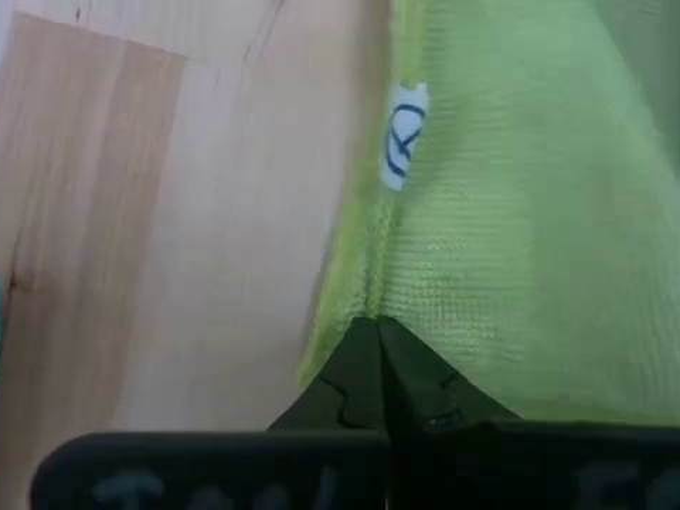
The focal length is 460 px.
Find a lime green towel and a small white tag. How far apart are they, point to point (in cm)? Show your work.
Lime green towel: pixel (573, 269), depth ≈ 11.3 cm
Small white tag: pixel (410, 101), depth ≈ 11.2 cm
Difference across the image ≈ 5.8 cm
Depth difference = 11.3 - 11.2 = 0.1 cm
Straight-line distance = sqrt(difference across the image^2 + depth difference^2) = sqrt(5.8^2 + 0.1^2) = 5.8 cm
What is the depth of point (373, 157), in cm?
11.2
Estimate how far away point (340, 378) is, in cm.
7.4
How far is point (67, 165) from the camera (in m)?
0.10
